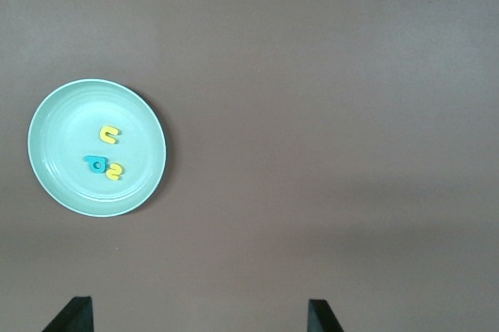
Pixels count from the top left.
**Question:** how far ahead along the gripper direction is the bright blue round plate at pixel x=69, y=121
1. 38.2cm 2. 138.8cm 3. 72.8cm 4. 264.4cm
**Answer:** 1

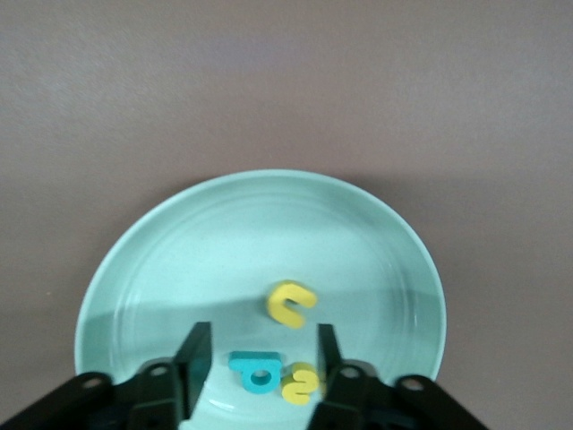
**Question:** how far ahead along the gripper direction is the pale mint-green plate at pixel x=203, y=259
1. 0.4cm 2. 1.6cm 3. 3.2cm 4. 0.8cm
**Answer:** 3

